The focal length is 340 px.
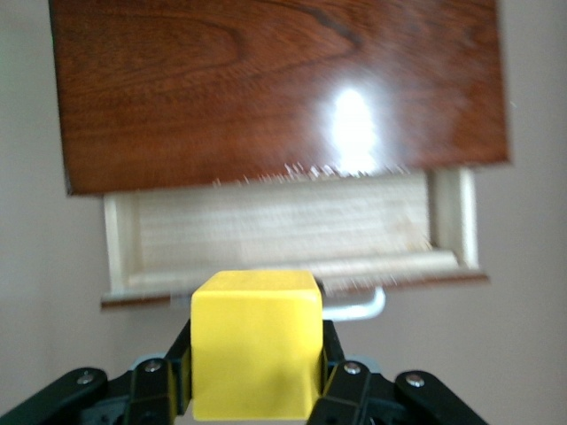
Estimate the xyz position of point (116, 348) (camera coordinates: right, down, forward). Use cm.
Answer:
(-23.0, 18.3, 46.1)

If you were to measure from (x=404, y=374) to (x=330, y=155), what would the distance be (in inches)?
7.07

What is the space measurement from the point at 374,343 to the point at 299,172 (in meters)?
0.323

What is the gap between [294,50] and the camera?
0.259 meters

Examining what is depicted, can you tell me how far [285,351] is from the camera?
0.125 metres

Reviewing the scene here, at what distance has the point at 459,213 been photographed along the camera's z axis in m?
0.314

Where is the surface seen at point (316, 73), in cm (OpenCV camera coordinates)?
(2.4, -10.7, 26.0)

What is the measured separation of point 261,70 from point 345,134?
8.0cm

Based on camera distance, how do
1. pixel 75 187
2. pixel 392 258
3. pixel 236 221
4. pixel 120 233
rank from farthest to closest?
pixel 236 221 > pixel 392 258 > pixel 120 233 > pixel 75 187

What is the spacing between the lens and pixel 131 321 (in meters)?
0.462

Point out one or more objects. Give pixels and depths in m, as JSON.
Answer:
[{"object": "yellow block", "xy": [258, 343], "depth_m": 0.125}, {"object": "open drawer", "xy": [283, 232], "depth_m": 0.346}]

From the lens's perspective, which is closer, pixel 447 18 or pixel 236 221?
pixel 447 18

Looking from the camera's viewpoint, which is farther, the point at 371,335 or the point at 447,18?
the point at 371,335

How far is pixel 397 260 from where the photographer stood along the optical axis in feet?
1.035

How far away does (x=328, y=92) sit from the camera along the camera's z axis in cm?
26.1

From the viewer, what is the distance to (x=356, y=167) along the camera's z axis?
262mm

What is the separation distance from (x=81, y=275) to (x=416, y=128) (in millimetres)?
450

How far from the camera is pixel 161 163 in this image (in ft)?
0.838
